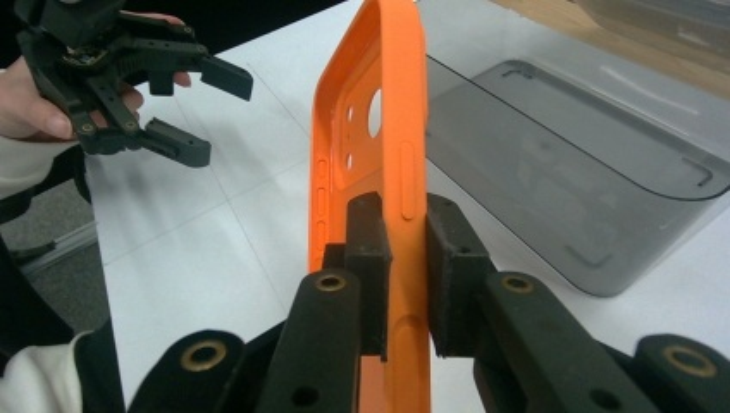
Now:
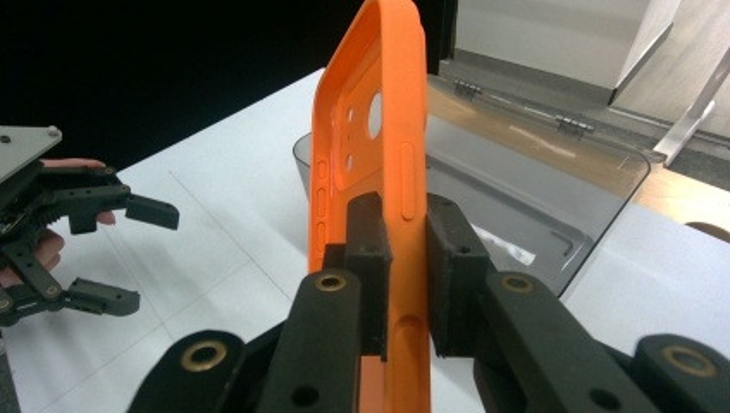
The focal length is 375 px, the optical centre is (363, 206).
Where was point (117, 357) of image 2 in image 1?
[186, 222]
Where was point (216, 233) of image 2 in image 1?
[289, 122]
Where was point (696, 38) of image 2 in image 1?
out of view
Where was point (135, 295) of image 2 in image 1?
[206, 144]
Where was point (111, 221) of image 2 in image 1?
[186, 83]
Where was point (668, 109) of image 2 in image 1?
out of view
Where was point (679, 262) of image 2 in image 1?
out of view
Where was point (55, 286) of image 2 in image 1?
[134, 122]
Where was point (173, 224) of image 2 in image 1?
[245, 93]
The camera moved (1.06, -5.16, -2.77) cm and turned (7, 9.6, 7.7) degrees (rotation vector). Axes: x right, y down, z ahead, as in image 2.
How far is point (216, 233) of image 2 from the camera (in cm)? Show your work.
In image 1: (289, 122)
Lens distortion: small
With the camera's turn undone = (289, 122) rotated by (-7, -9.6, -7.7) degrees = (215, 181)
Parallax in y = 181 - 233 = -52 px
Pixels from centre = 181 - 206 = -25 px
Depth = (focal length · move down - pixels from centre · move ahead) / parallax = (375 · (-5.16) - (-25) · (-2.77)) / (-52) = (-1935 - 69.25) / (-52) = -2004.25 / (-52) = 38.5 cm
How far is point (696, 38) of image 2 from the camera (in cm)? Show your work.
In image 1: out of view, so can't triangulate
Depth by eye ≈ 187.6 cm
